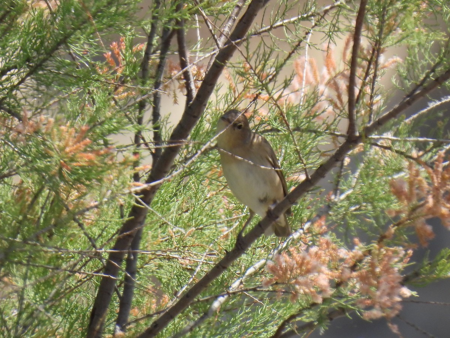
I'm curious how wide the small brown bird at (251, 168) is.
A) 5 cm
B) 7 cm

A

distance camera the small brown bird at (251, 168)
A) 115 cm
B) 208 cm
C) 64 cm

C

